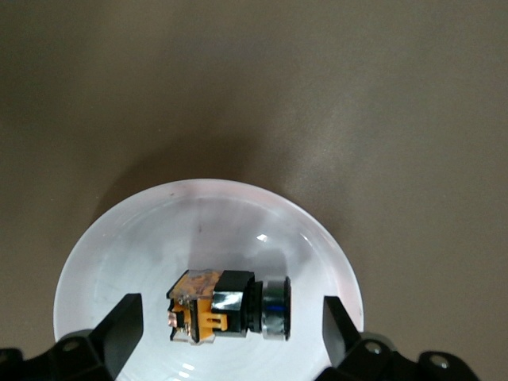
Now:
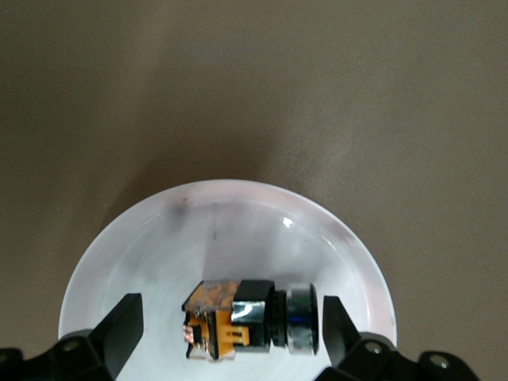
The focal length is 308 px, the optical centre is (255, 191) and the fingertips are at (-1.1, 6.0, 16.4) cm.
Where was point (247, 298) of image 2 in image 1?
[227, 289]
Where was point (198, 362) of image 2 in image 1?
[181, 344]
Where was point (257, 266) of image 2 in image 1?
[238, 257]
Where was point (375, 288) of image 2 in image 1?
[346, 282]
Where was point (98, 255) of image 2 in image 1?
[89, 245]
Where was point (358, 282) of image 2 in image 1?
[332, 276]
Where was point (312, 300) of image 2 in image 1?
[285, 291]
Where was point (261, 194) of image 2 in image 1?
[244, 193]
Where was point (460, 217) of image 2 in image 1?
[432, 218]
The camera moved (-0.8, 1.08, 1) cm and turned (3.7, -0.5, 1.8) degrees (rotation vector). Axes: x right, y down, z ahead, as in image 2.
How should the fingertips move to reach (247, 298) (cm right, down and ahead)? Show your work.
Match in image 1: (227, 289)
Lens distortion: small
Corrected for the turn = (227, 289) rotated by (-3.7, 0.5, -1.8) degrees = (233, 312)
Shift in x = 233 - 247 = -14 px
Pixels from centre = 233 - 255 = -22 px
Depth = (focal length * move right - pixels from centre * move ahead) / shift = (308 * (-0.8) - (-22) * 1) / (-14) = (-246.4 - (-22)) / (-14) = -224.4 / (-14) = 16.0 cm
Right of the camera = (x - centre x) * depth / focal length = (247 - 255) * 16.0 / 308 = -0.4 cm
Down from the camera = (y - centre y) * depth / focal length = (298 - 191) * 16.0 / 308 = 5.6 cm
From the fingertips = (right, down, depth) - fingertips = (-0.4, 5.6, 16.0) - (-1.1, 6.0, 16.4) = (0.7, -0.4, -0.4) cm
Between the fingers? yes
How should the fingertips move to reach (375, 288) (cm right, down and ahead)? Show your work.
Match in image 1: (346, 282)
Lens distortion: small
Corrected for the turn = (346, 282) rotated by (-3.7, 0.5, -1.8) degrees = (354, 301)
Shift in x = 354 - 375 = -21 px
Pixels from centre = 354 - 255 = 99 px
Depth = (focal length * move right - pixels from centre * move ahead) / shift = (308 * (-0.8) - 99 * 1) / (-21) = (-246.4 - 99) / (-21) = -345.4 / (-21) = 16.4 cm
Right of the camera = (x - centre x) * depth / focal length = (375 - 255) * 16.4 / 308 = 6.4 cm
Down from the camera = (y - centre y) * depth / focal length = (288 - 191) * 16.4 / 308 = 5.2 cm
From the fingertips = (right, down, depth) - fingertips = (6.4, 5.2, 16.4) - (-1.1, 6.0, 16.4) = (7.5, -0.8, 0.0) cm
Between the fingers? no
